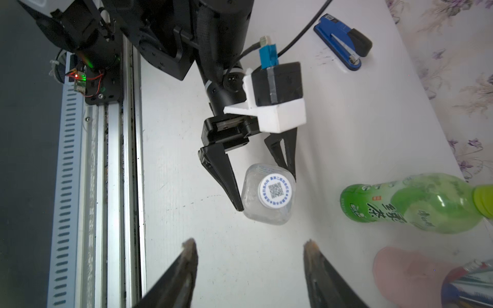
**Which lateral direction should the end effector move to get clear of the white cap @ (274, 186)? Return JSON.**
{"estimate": "left"}

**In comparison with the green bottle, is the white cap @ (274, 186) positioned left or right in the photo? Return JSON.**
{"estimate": "left"}

